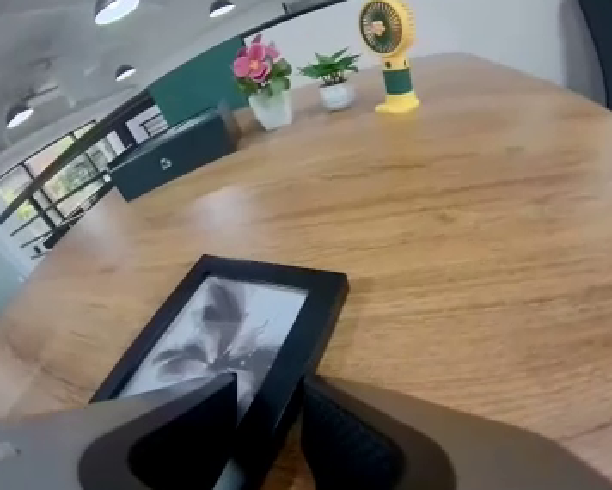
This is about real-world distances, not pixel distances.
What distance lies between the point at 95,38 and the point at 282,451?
5.877m

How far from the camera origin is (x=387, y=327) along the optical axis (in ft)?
0.394

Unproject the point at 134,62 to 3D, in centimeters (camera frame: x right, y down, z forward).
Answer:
(-358.2, -402.3, 424.2)

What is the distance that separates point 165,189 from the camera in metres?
0.390

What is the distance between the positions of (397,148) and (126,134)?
1.280 metres

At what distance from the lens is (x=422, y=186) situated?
0.635ft

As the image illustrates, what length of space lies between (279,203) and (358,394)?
0.184 m

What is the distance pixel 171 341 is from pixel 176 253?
0.370 feet

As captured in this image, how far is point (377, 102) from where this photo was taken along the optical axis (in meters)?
0.390

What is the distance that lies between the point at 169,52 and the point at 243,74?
6.405 metres

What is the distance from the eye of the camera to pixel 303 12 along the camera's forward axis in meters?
0.593

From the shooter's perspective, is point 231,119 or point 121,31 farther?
point 121,31

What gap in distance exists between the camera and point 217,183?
329mm

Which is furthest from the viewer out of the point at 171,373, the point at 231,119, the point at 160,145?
the point at 231,119

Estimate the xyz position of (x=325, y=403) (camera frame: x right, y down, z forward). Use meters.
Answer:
(0.008, 0.054, 0.081)

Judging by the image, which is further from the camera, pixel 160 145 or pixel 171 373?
pixel 160 145

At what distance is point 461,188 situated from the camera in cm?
17.9

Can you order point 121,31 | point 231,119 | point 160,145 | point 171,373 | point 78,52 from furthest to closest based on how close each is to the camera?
1. point 121,31
2. point 78,52
3. point 231,119
4. point 160,145
5. point 171,373

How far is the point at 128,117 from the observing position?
0.936m

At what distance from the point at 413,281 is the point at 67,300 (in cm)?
36.2

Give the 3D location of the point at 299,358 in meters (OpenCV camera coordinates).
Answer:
(-0.002, 0.056, 0.121)

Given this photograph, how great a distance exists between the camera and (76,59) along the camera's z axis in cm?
293.9
